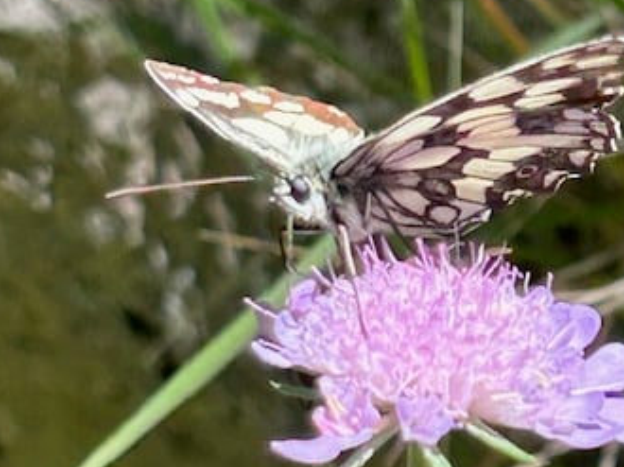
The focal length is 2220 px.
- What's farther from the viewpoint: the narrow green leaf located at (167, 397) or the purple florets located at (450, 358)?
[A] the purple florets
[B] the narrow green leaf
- B
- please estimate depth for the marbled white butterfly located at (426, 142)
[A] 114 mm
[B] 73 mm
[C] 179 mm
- C
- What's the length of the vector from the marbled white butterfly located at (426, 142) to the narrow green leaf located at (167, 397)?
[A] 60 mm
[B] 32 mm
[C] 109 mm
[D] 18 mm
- B
